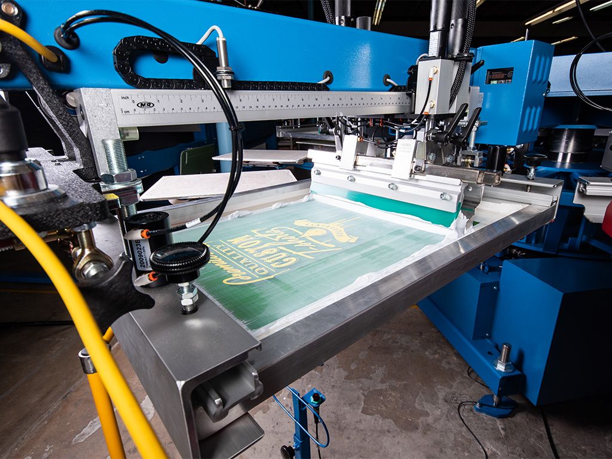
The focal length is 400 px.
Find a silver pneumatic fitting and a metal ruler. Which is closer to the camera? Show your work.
Silver pneumatic fitting: pixel (224, 64), depth ~ 48.1 cm
Metal ruler: pixel (247, 106), depth ~ 53.2 cm
Compare the depths: 48.1 < 53.2
Closer to the camera: silver pneumatic fitting
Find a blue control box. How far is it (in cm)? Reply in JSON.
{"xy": [512, 91], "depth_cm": 90.6}
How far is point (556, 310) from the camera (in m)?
0.763
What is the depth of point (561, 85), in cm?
109.8
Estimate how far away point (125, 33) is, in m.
0.436
